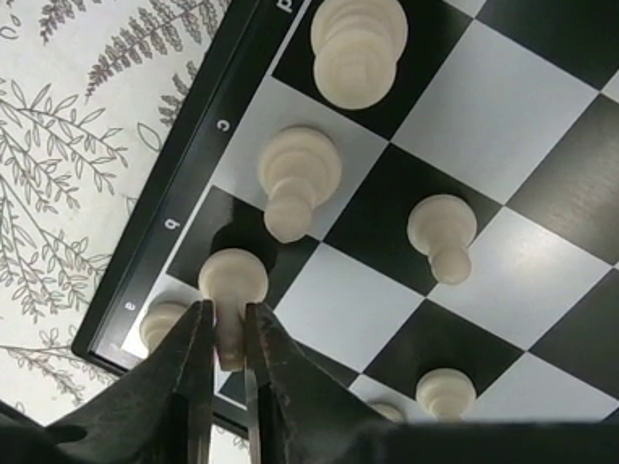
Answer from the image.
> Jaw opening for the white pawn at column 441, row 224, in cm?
1.4 cm
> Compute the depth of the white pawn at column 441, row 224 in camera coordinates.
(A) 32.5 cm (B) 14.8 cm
(B)
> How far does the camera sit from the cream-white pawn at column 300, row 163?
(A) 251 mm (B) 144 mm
(B)
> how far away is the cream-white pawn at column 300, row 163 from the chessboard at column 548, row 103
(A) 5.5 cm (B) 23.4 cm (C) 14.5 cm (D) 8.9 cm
(A)
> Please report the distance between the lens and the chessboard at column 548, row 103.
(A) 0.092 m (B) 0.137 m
(B)
